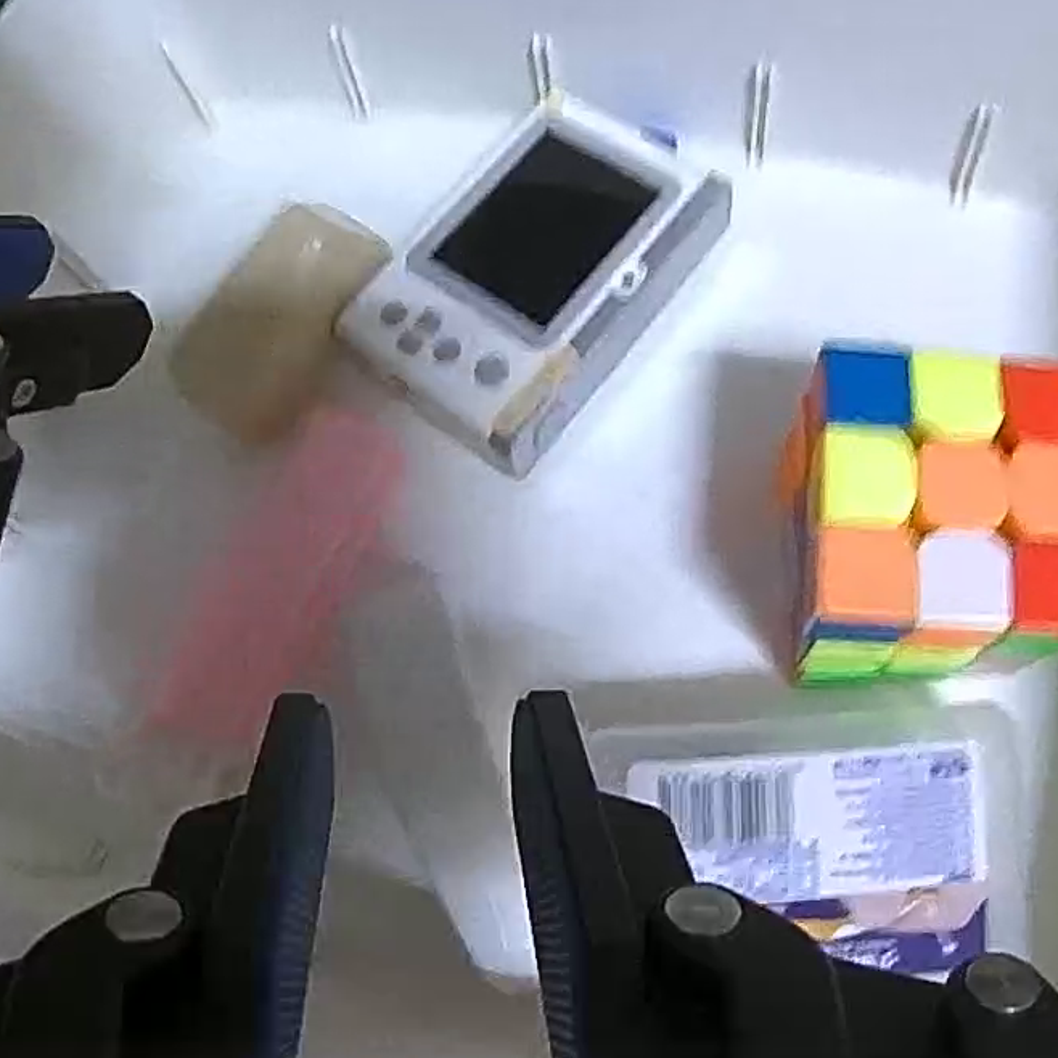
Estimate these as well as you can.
- A hand sweeping in sideways from the left side of the frame would come level with which one first, the beige block at x=272, y=312 or the colour cube at x=947, y=513?
= the beige block
- If this camera image were flipped horizontally twice, which side of the beige block at x=272, y=312 would the colour cube at x=947, y=513 be on: right or left?
= right
- Towing the colour cube at x=947, y=513 and the beige block at x=272, y=312 away from the lens together, is the beige block at x=272, y=312 the trailing one?
= no
- Compared with the colour cube at x=947, y=513, does the beige block at x=272, y=312 need the focus ring turned more toward infinity?
= yes
- If the image is read out row by row starting from the top, is the beige block at x=272, y=312 reached after the colour cube at x=947, y=513?
= no
- Suppose the picture is drawn on a screen starting at its bottom row. Which shows up first, the beige block at x=272, y=312 or the colour cube at x=947, y=513?
= the colour cube
